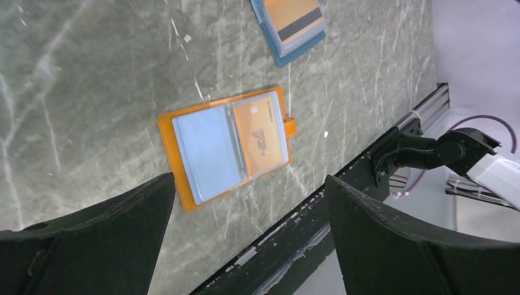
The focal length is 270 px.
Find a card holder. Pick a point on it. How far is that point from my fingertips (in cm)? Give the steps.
Where the fingertips would meet: pixel (248, 180), depth ≈ 14.9 cm
Card holder: pixel (224, 135), depth ≈ 29.3 cm
Ahead = object depth − fingertip depth = 29.3 − 14.9 = 14.4 cm
Right of the fingertips ≈ -3.2 cm
Down from the fingertips ≈ -3.2 cm
Total distance = √(ahead² + right² + down²) = √(14.4² + (-3.2)² + (-3.2)²) = 15.1 cm
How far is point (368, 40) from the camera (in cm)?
45.1
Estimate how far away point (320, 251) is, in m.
0.431
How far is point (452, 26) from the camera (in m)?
0.616
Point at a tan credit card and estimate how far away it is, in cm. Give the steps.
Pixel: (255, 115)
Edges: (252, 100), (266, 171)
Size in the image = √((266 − 252)² + (171 − 100)²) = 72 px
True size ≈ 8.8 cm
Depth = focal length × true size / size in the image = 270 × 8.8 / 72 = 33.0 cm
